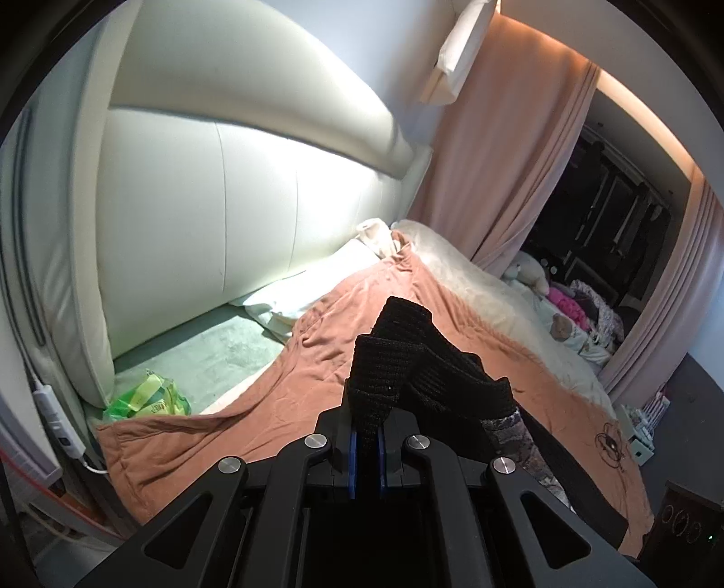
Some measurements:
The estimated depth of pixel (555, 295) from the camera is 1602 millimetres.
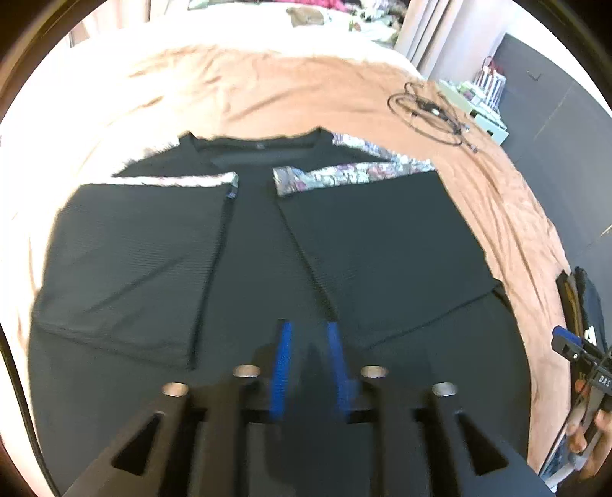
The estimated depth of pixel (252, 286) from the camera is 183 millimetres.
